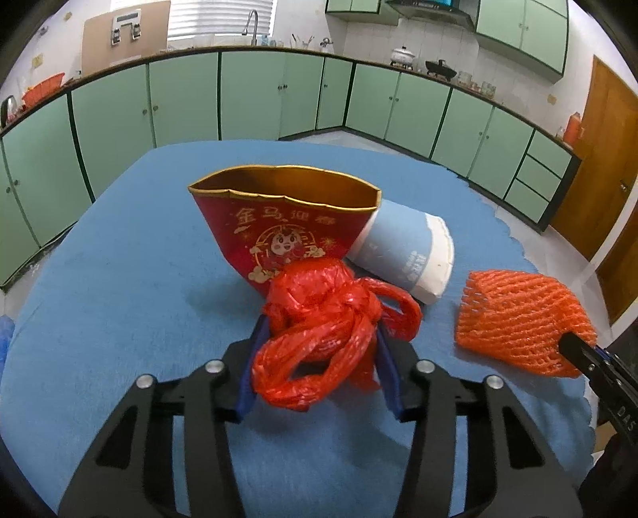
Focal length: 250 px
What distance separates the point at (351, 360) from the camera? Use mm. about 89 millimeters
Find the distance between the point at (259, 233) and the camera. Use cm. about 12.6 centimeters
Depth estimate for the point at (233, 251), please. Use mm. about 135 millimeters
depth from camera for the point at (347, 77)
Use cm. about 181.4 centimeters
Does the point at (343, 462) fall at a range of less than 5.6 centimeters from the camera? no
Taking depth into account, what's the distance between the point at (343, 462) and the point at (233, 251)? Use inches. about 5.1 inches
